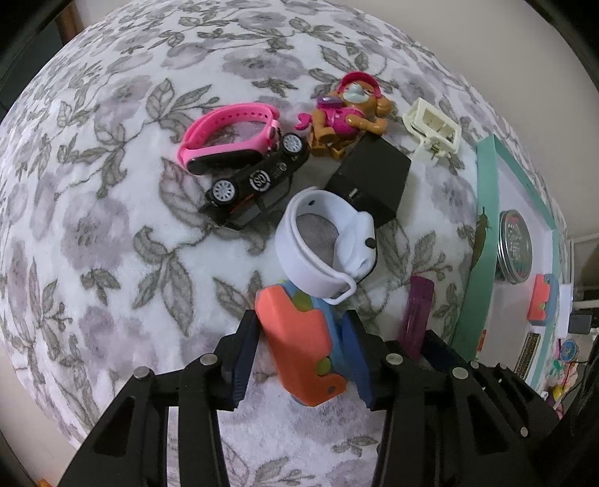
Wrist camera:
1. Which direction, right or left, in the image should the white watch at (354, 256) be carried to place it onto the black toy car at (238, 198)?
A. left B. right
A. left
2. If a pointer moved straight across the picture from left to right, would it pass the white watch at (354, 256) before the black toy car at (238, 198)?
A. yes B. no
B. no
